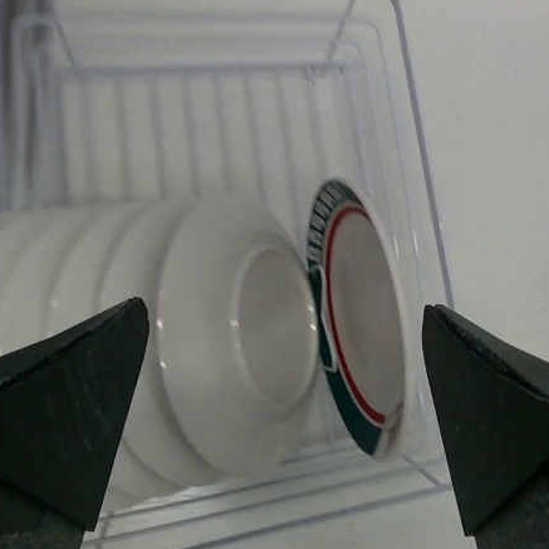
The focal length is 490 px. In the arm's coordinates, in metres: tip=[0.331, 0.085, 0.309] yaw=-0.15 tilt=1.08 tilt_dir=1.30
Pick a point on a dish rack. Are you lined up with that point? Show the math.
Dish rack: at (138, 87)
Going straight down, the gripper lands at: (237, 329)
Offset right in the image ≈ -0.089 m
Offset up in the image ≈ 0.226 m
Image right, in the arm's axes = (cos(yaw), sin(yaw)) = (cos(-0.15), sin(-0.15)) = (0.989, -0.149)
Image up, in the arm's axes = (-sin(yaw), cos(yaw)) = (0.149, 0.989)
Move = offset right * image right + offset up * image up = -0.089 * (0.989, -0.149) + 0.226 * (0.149, 0.989) = (-0.054, 0.237) m
New position = tip + move = (0.331, 0.085) + (-0.054, 0.237) = (0.277, 0.322) m
Length of the move = sqrt((-0.054)^2 + 0.237^2) = 0.243 m
Lined up (within 0.02 m)? 0.243 >= 0.02, so no
